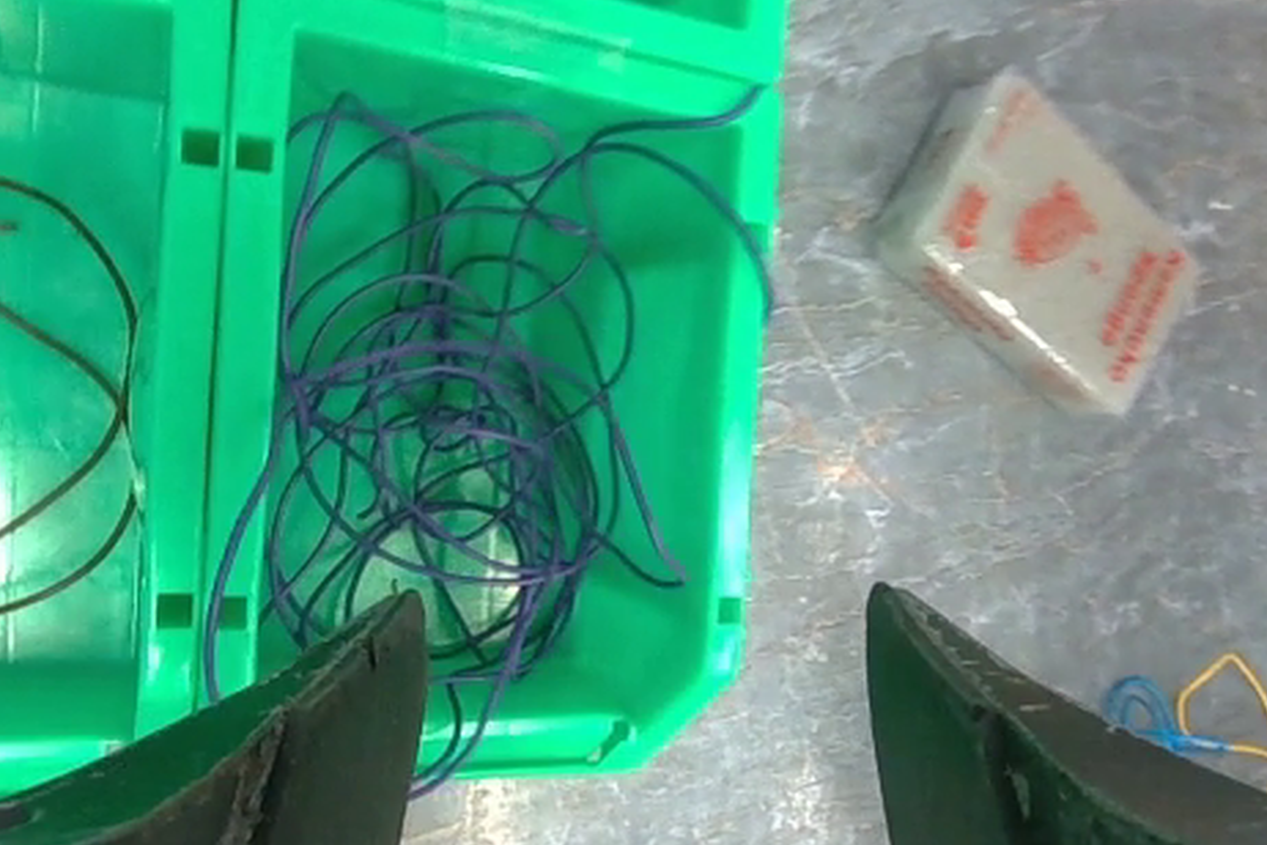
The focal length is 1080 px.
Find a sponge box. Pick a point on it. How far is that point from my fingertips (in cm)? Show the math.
Where the fingertips would meet: pixel (641, 615), depth ≈ 14.9 cm
Sponge box: pixel (1010, 223), depth ≈ 34.7 cm
Forward = object depth - fingertip depth = 34.7 - 14.9 = 19.8 cm
Right of the fingertips ≈ 11.6 cm
Down from the fingertips ≈ -10.1 cm
Total distance = sqrt(forward^2 + right^2 + down^2) = sqrt(19.8^2 + 11.6^2 + (-10.1)^2) = 25.1 cm
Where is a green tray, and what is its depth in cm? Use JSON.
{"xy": [645, 657], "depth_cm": 28.4}
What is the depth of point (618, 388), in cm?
29.4
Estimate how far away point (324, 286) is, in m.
0.28
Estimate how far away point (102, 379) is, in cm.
25.9
